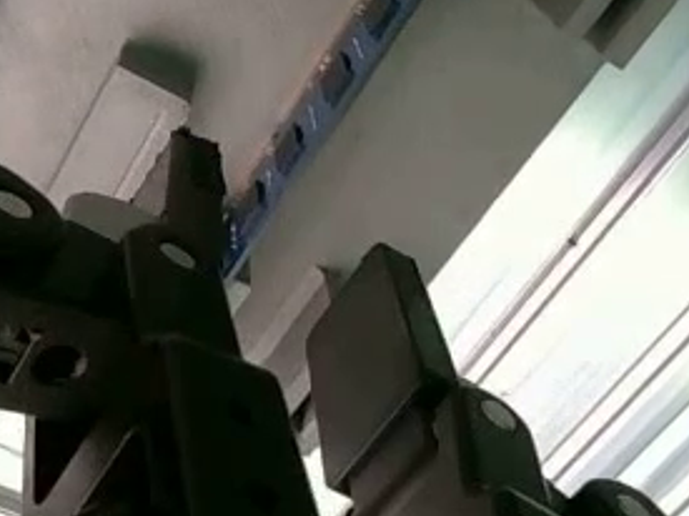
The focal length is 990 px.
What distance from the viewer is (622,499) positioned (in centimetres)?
12.6

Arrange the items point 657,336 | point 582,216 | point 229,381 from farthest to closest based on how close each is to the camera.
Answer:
point 657,336
point 582,216
point 229,381

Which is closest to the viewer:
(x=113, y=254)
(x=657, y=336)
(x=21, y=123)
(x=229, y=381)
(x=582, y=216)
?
(x=229, y=381)

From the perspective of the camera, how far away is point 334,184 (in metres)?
0.223

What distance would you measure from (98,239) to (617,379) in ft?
0.608

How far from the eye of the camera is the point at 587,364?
0.868ft

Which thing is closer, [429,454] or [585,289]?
[429,454]

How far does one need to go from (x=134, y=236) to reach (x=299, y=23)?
0.102 m

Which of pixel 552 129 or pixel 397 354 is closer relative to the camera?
pixel 397 354

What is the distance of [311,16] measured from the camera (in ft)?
0.673

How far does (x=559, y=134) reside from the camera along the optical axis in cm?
23.0

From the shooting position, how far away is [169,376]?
0.290ft

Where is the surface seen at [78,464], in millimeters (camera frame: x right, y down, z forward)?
(-29, 23, 105)

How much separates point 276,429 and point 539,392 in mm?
187

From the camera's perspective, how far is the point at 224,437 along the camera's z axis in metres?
0.084

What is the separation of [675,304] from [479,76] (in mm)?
85

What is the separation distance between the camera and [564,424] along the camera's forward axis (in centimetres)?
27.4

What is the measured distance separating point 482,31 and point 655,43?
4.0cm

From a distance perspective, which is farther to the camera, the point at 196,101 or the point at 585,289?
the point at 585,289

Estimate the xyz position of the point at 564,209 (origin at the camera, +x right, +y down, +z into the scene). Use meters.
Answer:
(0.050, -0.011, 0.240)

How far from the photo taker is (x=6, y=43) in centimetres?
19.9

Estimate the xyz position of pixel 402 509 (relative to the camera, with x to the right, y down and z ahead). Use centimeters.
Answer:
(0.7, 3.0, 11.9)

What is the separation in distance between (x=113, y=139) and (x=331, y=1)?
0.173ft
